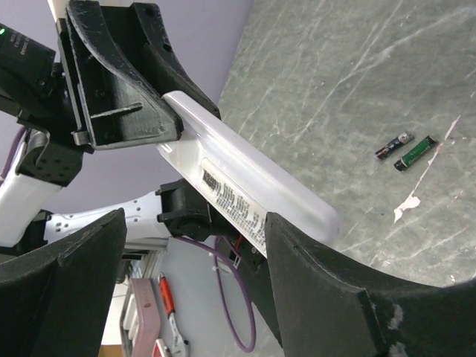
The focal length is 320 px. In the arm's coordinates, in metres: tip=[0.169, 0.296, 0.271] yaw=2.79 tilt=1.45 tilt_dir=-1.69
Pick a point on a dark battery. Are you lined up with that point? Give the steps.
Dark battery: at (427, 144)
Spot straight below the gripper: (252, 226)
Error right in the image ≈ -0.011 m (measured in the arm's xy plane; from this camera angle, the point appears right of the landing spot)
Error up in the image ≈ 0.112 m
Image right, in the arm's axes = (cos(yaw), sin(yaw)) = (cos(2.79), sin(2.79)) = (-0.939, 0.344)
Image up, in the arm's axes = (-sin(yaw), cos(yaw)) = (-0.344, -0.939)
Move = error right * image right + error up * image up = -0.011 * (-0.939, 0.344) + 0.112 * (-0.344, -0.939) = (-0.028, -0.109) m
Goal = tip + move = (0.169, 0.296) + (-0.028, -0.109) = (0.141, 0.187) m
Distance to move = sqrt((-0.028)^2 + (-0.109)^2) = 0.113 m
Lined up (within 0.02 m)? 0.113 >= 0.02, so no
